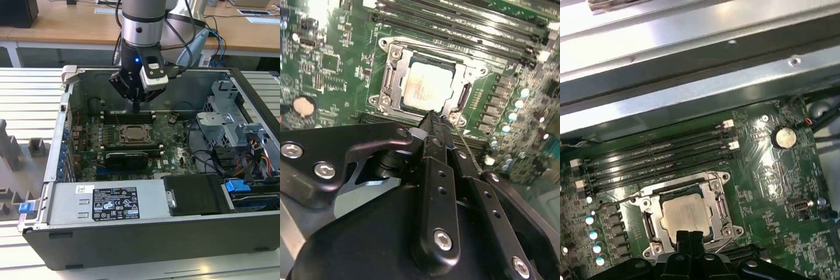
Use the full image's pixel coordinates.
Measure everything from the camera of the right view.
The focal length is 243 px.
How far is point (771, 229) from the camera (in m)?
0.239
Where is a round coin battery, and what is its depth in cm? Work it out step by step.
Pixel: (784, 136)
Edges: (770, 137), (796, 137)
Span in pixels = 796 - 770 = 26 px
True span ~ 2.5 cm
Distance = focal length * true span / span in pixels = 243 * 2.5 / 26 = 23.4 cm
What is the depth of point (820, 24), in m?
0.090
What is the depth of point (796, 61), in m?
0.091
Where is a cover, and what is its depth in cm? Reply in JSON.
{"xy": [652, 221], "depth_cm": 23.3}
